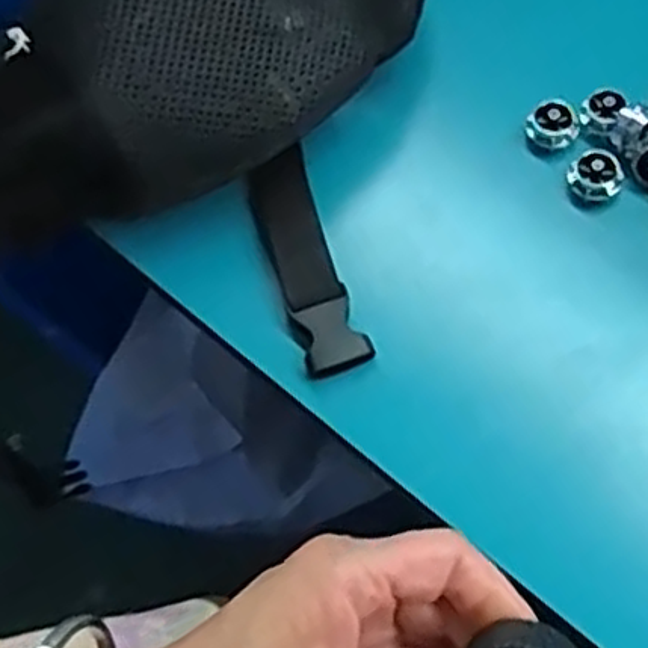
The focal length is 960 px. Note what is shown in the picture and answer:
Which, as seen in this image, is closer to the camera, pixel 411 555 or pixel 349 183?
pixel 411 555

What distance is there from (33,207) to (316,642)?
28.3cm

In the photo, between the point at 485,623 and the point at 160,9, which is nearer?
the point at 485,623

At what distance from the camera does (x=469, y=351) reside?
1.390 ft

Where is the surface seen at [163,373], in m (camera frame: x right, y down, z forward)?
(-0.144, 0.046, 0.881)

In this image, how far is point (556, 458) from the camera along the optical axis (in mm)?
395

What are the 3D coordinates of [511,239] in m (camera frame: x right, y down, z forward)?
(0.090, -0.041, 0.455)

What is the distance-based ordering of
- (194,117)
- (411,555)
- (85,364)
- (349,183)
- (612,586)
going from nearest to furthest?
(411,555), (612,586), (194,117), (349,183), (85,364)

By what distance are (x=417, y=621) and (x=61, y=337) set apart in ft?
2.69

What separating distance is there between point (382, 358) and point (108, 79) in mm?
166

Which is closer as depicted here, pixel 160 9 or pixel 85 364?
pixel 160 9

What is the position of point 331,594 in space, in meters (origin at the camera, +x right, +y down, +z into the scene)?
(0.002, 0.077, 0.271)

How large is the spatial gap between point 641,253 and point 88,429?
61.2cm

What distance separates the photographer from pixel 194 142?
42.2 cm

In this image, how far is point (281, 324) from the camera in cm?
43.8

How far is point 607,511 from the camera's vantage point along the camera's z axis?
0.38 m

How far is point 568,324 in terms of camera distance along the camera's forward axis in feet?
1.40

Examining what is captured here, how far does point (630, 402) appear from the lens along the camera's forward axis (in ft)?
1.33

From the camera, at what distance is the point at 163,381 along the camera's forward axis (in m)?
0.88

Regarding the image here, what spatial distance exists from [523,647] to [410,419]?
0.15 metres

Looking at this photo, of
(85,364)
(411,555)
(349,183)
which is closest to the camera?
(411,555)

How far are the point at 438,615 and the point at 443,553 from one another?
2.6cm

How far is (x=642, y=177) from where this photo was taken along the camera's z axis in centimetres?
44.6
